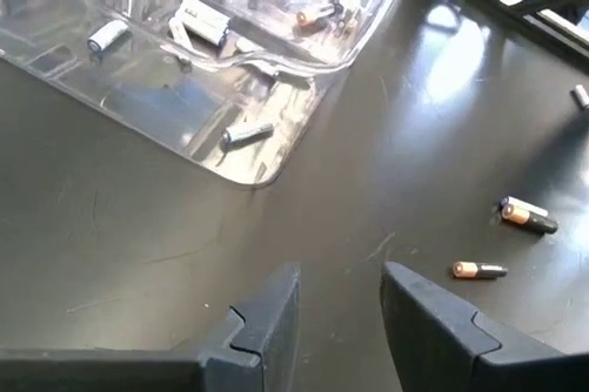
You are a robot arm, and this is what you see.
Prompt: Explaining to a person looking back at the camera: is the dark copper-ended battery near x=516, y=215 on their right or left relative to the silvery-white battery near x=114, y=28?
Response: left

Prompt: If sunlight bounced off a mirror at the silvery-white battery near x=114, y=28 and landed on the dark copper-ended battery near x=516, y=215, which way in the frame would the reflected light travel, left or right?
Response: right

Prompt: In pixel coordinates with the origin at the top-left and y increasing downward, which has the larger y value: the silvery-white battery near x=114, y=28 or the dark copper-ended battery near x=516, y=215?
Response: the dark copper-ended battery

